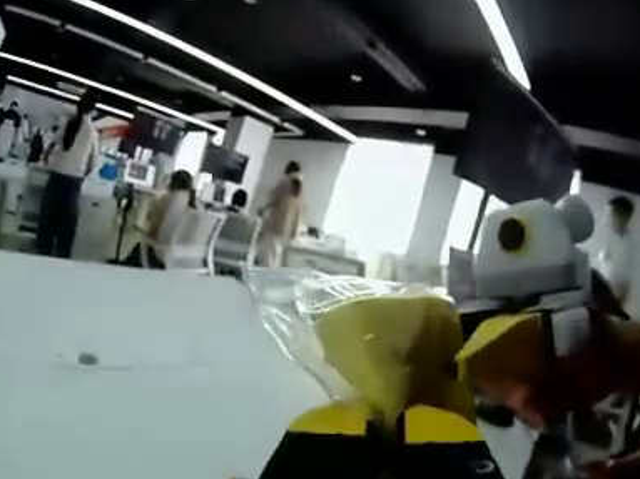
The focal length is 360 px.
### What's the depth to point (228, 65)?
about 3.55 m

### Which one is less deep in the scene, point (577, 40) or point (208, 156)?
point (577, 40)

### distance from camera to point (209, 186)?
about 3.39 m

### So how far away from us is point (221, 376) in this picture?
about 0.58 m

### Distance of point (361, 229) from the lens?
about 4.78 m

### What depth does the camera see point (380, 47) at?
about 2.79 m

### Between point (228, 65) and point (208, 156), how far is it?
about 1.14 m

